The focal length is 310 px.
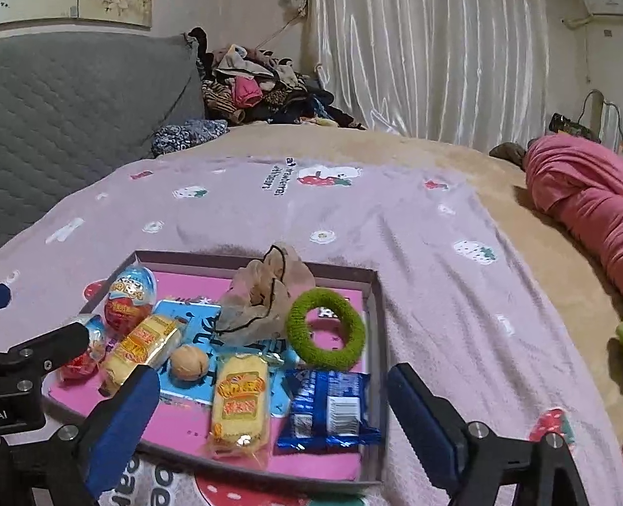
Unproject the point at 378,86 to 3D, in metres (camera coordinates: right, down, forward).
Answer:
(0.544, -1.294, 2.083)

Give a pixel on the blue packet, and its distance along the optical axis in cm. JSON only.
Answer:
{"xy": [328, 410], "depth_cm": 19.0}

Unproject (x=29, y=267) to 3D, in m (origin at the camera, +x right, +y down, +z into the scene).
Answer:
(-0.465, 0.010, 0.346)

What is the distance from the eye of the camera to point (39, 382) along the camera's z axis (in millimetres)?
80

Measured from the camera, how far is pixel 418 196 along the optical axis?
0.60 meters

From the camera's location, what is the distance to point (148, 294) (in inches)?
10.66

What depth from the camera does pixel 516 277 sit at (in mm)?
378

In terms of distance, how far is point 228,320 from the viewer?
269 millimetres

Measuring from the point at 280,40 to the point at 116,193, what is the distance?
222.9 centimetres

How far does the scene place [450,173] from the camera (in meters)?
0.80

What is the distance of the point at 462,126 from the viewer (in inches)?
87.56

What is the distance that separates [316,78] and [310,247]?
87.48 inches

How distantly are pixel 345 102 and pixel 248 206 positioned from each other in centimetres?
202.4

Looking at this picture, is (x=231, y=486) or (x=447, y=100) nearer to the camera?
(x=231, y=486)

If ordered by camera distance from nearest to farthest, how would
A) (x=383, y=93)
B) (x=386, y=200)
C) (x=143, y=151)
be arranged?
(x=386, y=200) → (x=143, y=151) → (x=383, y=93)

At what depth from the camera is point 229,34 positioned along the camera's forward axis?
2.05m

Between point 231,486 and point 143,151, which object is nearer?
point 231,486

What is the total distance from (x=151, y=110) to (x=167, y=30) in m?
0.87
